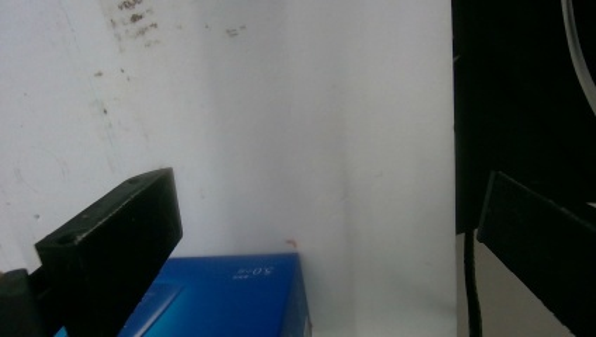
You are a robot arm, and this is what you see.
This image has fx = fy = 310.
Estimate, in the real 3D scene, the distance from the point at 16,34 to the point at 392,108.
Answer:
approx 328mm
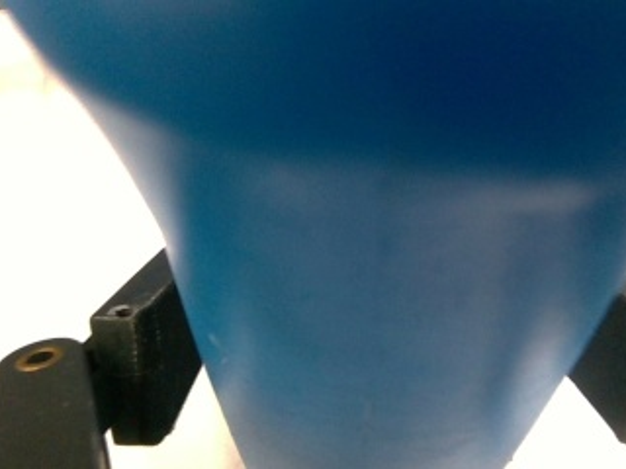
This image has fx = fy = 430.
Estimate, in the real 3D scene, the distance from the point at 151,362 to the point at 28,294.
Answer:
approx 168mm
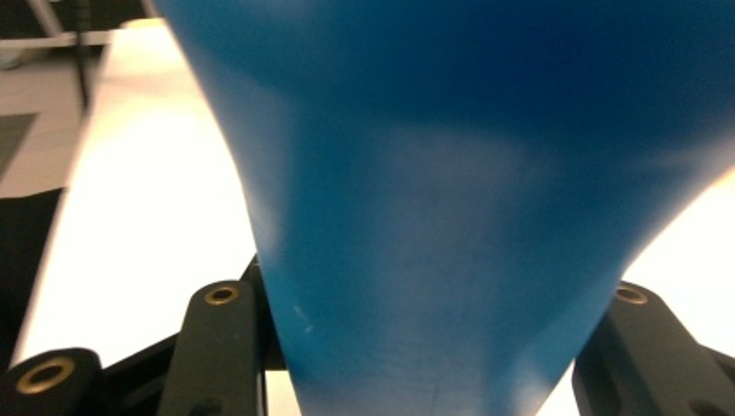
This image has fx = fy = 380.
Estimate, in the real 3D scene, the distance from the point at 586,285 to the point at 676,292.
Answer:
approx 255mm
